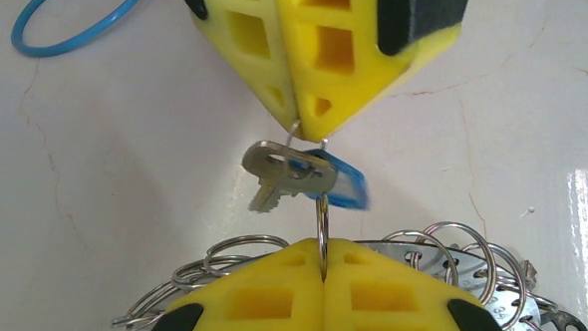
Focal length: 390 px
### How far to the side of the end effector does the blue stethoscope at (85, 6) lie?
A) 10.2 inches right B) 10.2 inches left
B)

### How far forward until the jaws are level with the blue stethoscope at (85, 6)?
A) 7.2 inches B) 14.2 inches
B)

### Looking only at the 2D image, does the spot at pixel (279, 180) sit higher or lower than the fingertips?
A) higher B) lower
A)

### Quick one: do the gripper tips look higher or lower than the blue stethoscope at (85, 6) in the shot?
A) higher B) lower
B)

